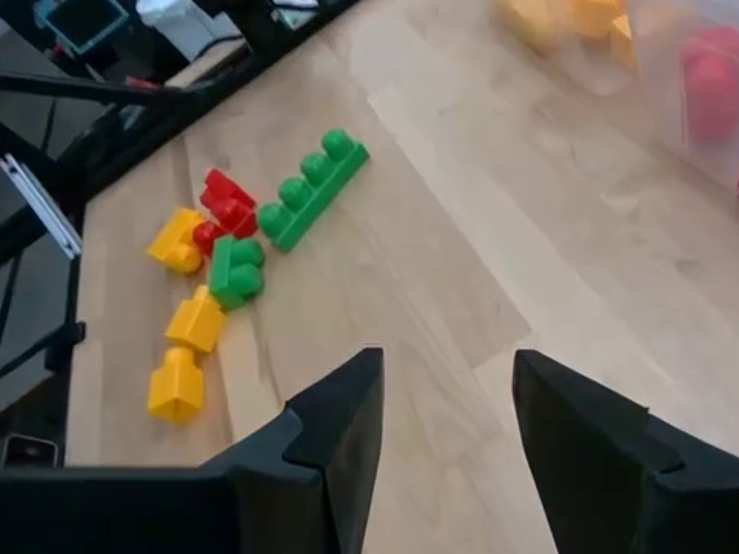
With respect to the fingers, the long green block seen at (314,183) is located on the left.
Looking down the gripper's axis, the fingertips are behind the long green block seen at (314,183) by 0.376 m.
